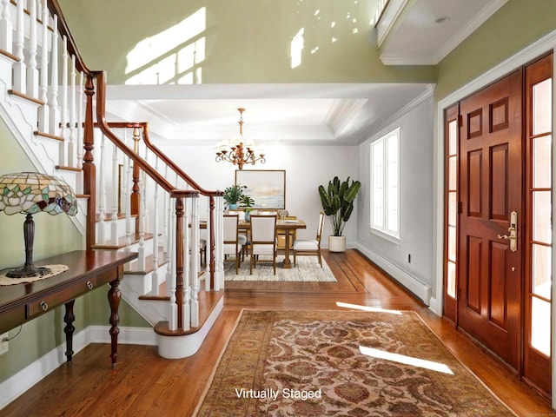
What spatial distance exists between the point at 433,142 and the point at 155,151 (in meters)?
2.90

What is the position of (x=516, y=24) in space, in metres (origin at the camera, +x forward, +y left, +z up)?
(2.40, -1.58, 1.21)

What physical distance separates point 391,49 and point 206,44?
186cm

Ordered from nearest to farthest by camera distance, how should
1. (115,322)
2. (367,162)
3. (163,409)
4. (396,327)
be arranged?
(163,409)
(115,322)
(396,327)
(367,162)

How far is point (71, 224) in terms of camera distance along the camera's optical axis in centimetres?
270

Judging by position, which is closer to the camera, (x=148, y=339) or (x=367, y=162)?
(x=148, y=339)

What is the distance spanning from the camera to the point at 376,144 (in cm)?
684

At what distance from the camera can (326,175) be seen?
27.5ft

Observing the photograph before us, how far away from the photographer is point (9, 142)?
7.00ft

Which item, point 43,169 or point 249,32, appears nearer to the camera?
point 43,169

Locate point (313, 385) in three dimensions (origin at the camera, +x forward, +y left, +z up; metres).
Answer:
(2.29, -0.22, -1.11)

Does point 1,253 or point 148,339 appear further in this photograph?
point 148,339

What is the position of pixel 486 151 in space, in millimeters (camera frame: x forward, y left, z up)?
(2779, -1599, 435)

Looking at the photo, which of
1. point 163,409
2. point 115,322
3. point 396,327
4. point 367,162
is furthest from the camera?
point 367,162

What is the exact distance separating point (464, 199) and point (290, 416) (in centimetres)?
229

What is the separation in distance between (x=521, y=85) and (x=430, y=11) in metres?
0.90

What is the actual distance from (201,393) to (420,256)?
3166mm

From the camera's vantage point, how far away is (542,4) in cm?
215

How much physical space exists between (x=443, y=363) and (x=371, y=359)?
1.63 feet

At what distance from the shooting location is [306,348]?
9.30 ft

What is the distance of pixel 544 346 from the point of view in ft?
7.13

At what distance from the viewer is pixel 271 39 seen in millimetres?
3764

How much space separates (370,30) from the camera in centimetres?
372
